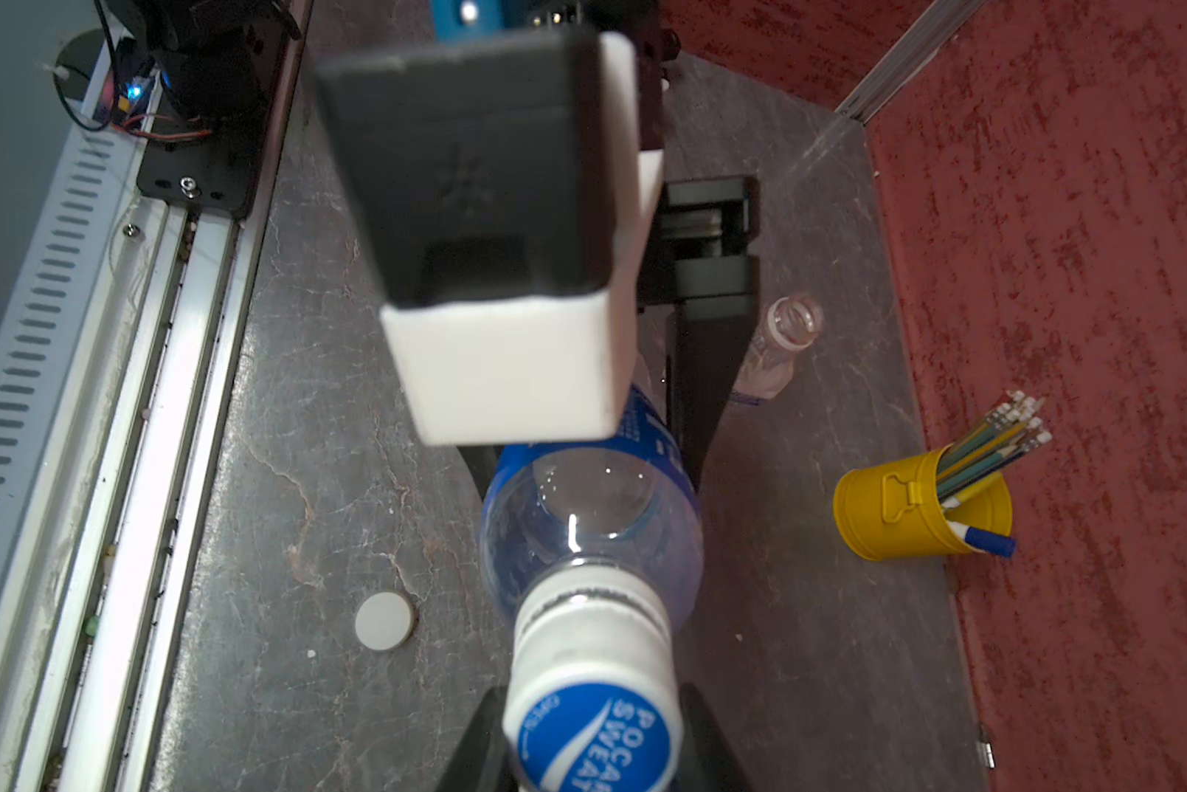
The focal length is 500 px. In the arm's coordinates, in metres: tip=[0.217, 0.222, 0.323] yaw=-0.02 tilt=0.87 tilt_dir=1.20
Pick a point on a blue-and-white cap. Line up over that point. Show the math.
Blue-and-white cap: at (592, 721)
Where the gripper would land: (593, 717)
Offset right in the image: about -0.009 m
Offset up in the image: about 0.003 m
Image right, in the arm's axes = (cos(yaw), sin(yaw)) = (cos(-0.02), sin(-0.02)) = (1.000, -0.020)
Image up, in the arm's axes = (-sin(yaw), cos(yaw)) = (0.020, 1.000)
Move = offset right * image right + offset up * image up = -0.009 * (1.000, -0.020) + 0.003 * (0.020, 1.000) = (-0.009, 0.003) m
Target = tip + move = (0.217, 0.222) + (-0.009, 0.003) = (0.208, 0.225) m
Distance to move = sqrt((-0.009)^2 + 0.003^2) = 0.009 m
Already lined up (within 0.02 m)? 0.009 < 0.02, so yes
